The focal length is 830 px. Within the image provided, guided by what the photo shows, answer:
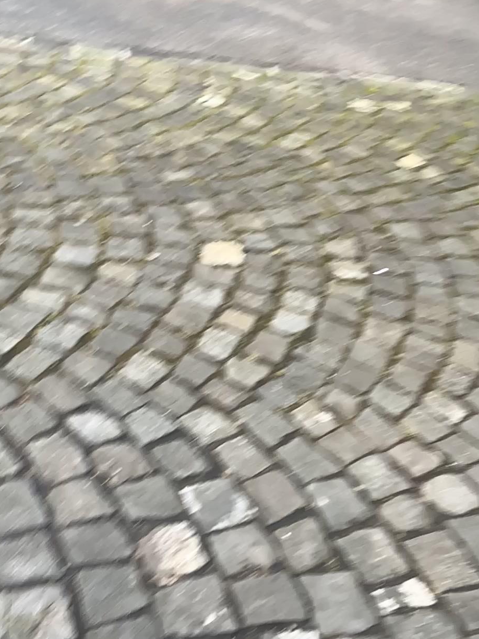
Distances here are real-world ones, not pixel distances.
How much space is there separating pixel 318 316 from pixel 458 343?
322 mm

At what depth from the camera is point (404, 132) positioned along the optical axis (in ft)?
9.75

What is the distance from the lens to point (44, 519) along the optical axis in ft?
4.08

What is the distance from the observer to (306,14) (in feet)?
13.0

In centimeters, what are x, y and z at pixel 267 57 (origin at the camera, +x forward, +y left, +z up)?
(344, -11, 106)

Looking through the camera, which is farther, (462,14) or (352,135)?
(462,14)

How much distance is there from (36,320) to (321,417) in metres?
0.61

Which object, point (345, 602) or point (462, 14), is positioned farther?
point (462, 14)

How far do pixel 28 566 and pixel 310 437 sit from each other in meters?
0.58

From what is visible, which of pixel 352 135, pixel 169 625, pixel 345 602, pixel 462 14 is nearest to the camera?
pixel 169 625

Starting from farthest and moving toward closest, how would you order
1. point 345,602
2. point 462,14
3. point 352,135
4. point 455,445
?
1. point 462,14
2. point 352,135
3. point 455,445
4. point 345,602

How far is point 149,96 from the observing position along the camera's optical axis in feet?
9.43

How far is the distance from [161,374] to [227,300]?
12.5 inches

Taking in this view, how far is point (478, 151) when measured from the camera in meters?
2.92

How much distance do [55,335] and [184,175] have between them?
0.87 meters

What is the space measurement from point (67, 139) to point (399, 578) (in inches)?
66.3

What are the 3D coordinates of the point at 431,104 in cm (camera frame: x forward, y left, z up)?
(330, -75, 84)

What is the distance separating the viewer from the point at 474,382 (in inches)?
68.6

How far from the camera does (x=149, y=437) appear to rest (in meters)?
1.46

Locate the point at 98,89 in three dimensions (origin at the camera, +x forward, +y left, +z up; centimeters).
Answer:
(286, 48, 78)

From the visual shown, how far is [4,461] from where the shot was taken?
1.34 m

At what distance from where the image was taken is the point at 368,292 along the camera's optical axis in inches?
78.1
